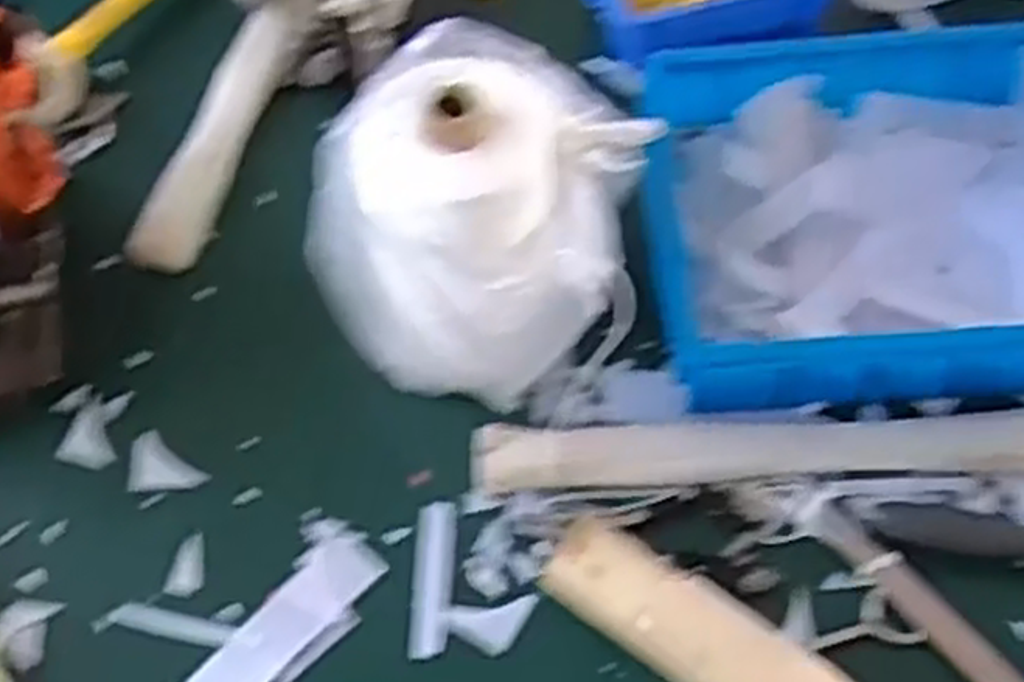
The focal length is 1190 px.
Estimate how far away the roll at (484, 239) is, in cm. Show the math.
Endpoints: (564, 63), (373, 368)
Real size ≈ 18.4 cm
Size in pixels = √((564 - 373)² + (368 - 63)²) = 360 px
Depth = focal length × real size / size in pixels = 1190 × 18.4 / 360 = 60.8 cm
